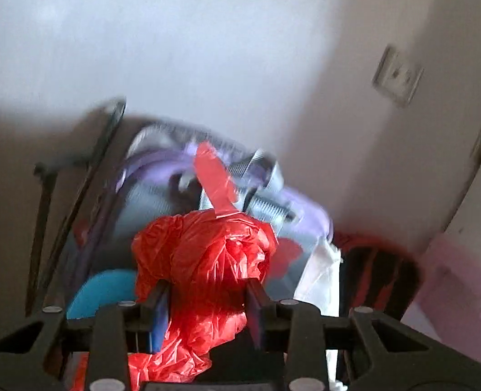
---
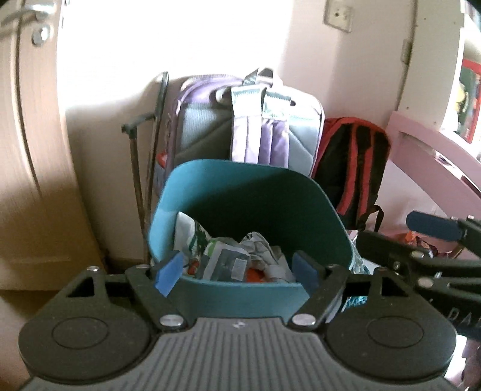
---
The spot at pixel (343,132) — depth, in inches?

21.2

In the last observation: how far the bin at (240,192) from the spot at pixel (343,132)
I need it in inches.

14.1

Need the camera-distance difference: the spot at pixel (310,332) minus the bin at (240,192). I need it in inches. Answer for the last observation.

-13.0

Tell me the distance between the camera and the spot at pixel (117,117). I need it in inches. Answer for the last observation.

20.3

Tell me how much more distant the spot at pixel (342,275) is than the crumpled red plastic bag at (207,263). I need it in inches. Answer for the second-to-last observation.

17.7

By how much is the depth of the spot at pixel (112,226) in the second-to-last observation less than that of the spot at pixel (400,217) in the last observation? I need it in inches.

20.7

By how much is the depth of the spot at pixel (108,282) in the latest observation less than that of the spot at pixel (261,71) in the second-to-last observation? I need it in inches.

17.6

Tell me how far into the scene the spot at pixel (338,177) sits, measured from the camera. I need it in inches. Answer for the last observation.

23.0

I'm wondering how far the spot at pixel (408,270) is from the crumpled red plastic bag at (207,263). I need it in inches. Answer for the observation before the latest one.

24.1

